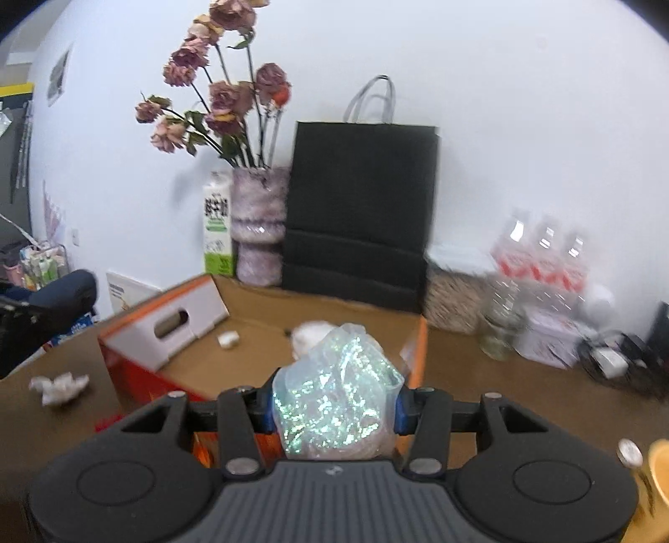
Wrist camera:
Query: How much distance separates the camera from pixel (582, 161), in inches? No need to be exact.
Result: 15in from the camera.
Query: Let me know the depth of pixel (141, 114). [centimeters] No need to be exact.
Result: 48cm or so.
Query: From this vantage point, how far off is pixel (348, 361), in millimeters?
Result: 111mm or so.
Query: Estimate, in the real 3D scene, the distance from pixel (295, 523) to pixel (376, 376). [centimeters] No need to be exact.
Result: Best guess: 7cm.
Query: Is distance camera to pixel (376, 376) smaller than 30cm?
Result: yes
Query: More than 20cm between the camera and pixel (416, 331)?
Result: yes
